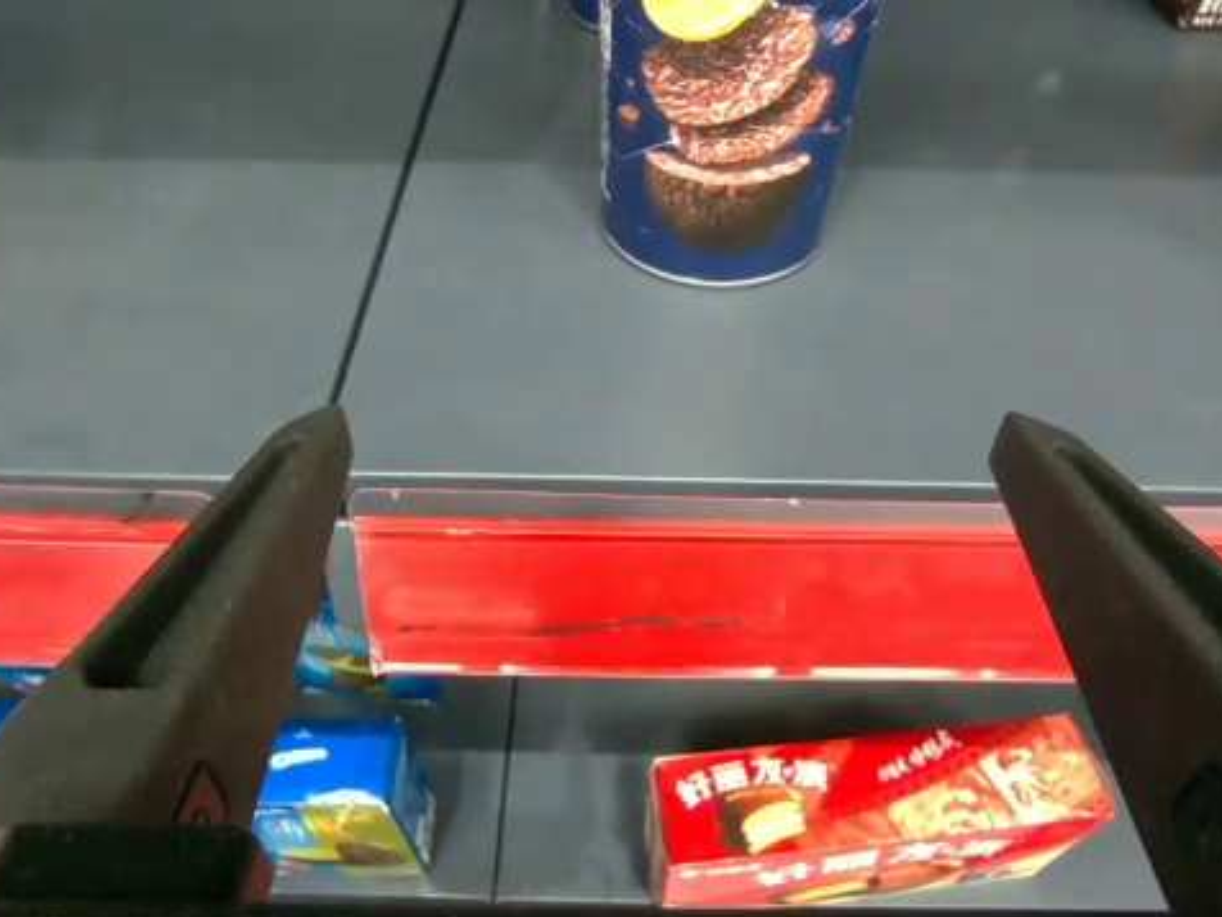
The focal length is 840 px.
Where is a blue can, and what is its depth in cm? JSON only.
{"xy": [732, 73], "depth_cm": 19.0}
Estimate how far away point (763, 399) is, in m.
0.205
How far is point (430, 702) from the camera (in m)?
0.571
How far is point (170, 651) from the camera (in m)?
0.078
